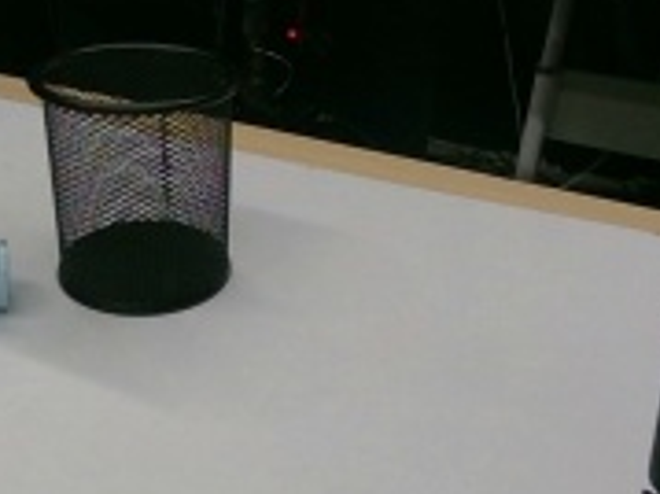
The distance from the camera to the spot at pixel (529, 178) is 176 centimetres.
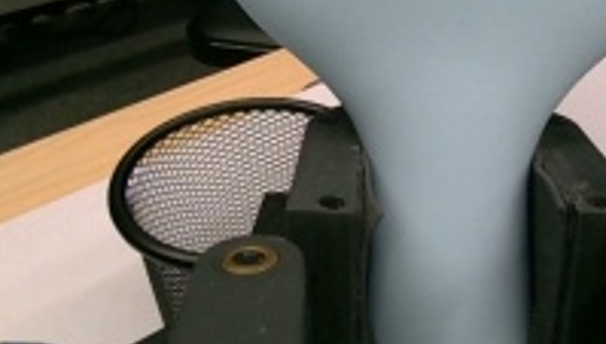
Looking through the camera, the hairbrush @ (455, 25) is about 8 centimetres away.
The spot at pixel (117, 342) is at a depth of 30 centimetres.
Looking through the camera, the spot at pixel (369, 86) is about 9 centimetres away.
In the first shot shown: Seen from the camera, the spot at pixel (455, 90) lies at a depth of 200 centimetres.
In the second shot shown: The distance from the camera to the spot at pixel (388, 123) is 9 centimetres.
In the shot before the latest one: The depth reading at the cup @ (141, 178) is 32 centimetres.
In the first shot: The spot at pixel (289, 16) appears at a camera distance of 203 centimetres.
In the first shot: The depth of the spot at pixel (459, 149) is 213 centimetres.
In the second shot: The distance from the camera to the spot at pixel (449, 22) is 8 centimetres.
